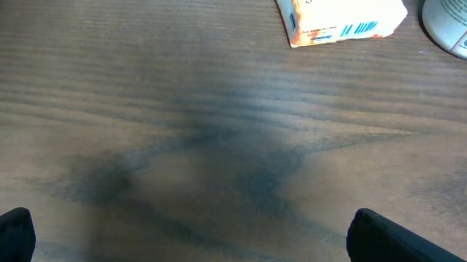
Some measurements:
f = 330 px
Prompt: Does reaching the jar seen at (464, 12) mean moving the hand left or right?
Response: right

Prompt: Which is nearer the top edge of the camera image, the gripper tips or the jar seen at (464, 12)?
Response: the jar seen at (464, 12)

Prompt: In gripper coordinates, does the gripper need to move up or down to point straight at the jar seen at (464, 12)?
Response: up

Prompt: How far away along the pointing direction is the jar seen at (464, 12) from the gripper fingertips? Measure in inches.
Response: about 5.6 in

